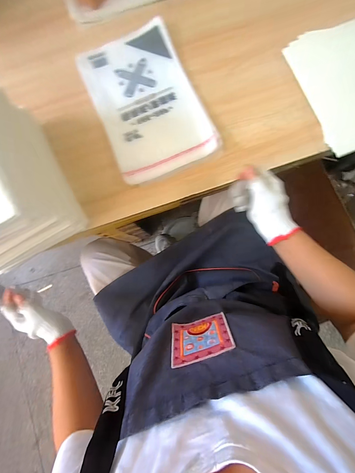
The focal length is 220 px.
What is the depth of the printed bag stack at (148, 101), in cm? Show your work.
Edges: (114, 40), (177, 169)
Physical size ≈ 31.2 cm
Apparent size = √((177 − 114)² + (169 − 40)²) = 144 px
Distance from the camera = focal length × physical size ÷ apparent size = 220 × 31.2 ÷ 144 = 47.7 cm
